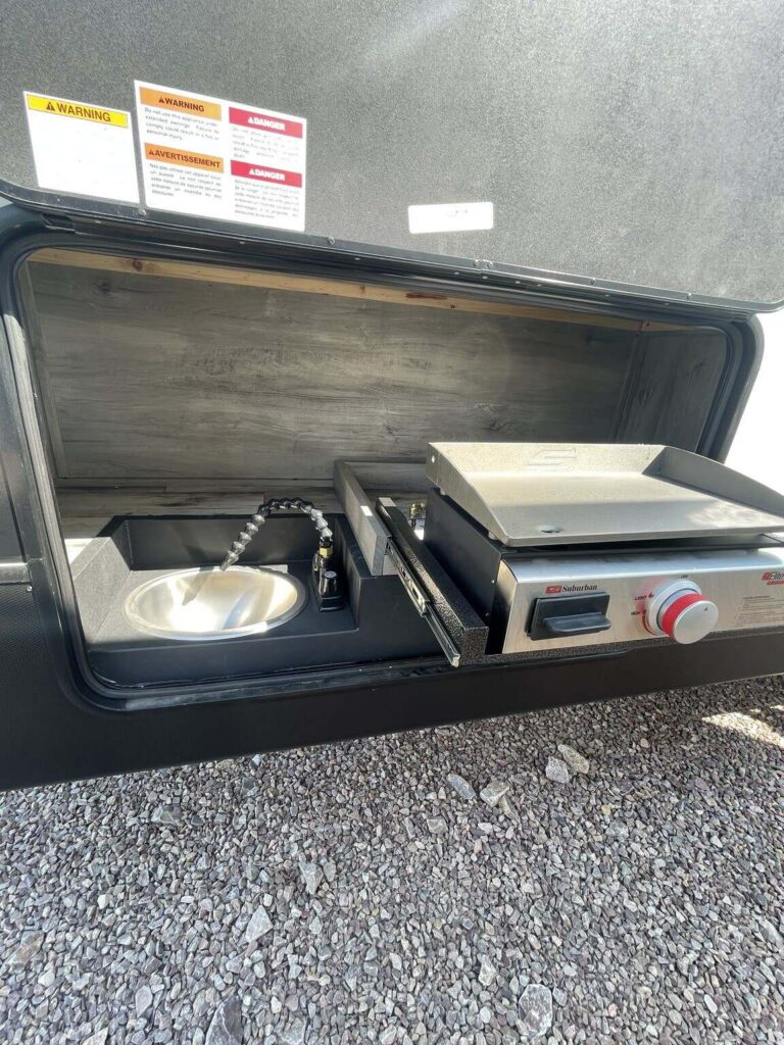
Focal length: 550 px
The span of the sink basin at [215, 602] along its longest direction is 0.346 m.
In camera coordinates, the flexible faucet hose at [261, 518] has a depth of 0.992 m.
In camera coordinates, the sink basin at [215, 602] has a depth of 1.070 m.
